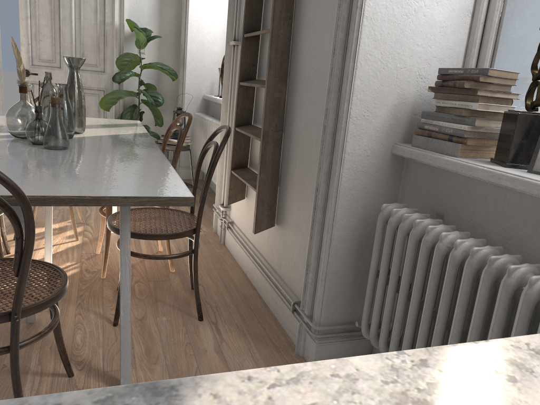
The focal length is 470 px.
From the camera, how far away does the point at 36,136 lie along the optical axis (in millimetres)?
1981

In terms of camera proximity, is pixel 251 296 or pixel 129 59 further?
pixel 129 59

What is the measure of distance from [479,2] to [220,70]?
3378 mm

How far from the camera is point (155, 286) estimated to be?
2556mm

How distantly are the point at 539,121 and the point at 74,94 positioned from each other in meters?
2.08

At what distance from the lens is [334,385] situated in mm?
296

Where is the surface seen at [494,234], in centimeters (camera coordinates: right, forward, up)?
(68, 141, -8)

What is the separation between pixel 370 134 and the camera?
1745mm

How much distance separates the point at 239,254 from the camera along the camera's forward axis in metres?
2.97

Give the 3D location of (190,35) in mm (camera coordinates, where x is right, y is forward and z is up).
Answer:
(-830, 4889, 1793)

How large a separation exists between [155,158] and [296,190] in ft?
2.12

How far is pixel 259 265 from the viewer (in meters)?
2.56

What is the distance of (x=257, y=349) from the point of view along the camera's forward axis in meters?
2.05

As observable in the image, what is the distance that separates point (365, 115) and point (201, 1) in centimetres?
374

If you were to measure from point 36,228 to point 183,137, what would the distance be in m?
1.45

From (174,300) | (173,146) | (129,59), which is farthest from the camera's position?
(129,59)

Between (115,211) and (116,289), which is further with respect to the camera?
(115,211)

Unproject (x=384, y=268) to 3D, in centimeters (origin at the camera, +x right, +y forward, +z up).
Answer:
(40, 165, -22)

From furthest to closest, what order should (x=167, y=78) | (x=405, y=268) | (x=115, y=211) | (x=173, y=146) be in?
1. (x=167, y=78)
2. (x=173, y=146)
3. (x=115, y=211)
4. (x=405, y=268)

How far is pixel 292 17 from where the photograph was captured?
2.17m

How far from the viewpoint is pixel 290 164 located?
2216mm

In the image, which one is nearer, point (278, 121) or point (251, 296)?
point (278, 121)

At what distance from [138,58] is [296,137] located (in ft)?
10.7
